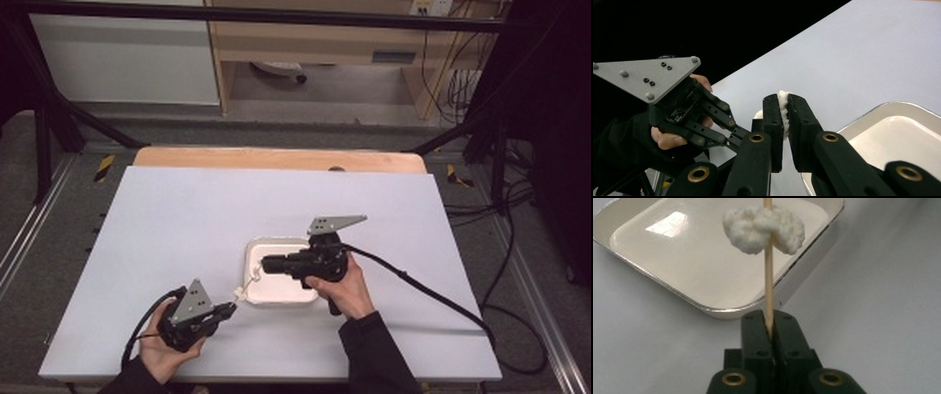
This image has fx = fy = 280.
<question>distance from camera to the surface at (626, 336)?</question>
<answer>16.0 centimeters</answer>
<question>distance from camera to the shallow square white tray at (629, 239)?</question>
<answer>21.2 centimeters</answer>
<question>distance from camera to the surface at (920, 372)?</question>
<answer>15.6 centimeters</answer>
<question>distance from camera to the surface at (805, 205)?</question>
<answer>24.2 centimeters</answer>
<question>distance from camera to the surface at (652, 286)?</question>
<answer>18.7 centimeters</answer>
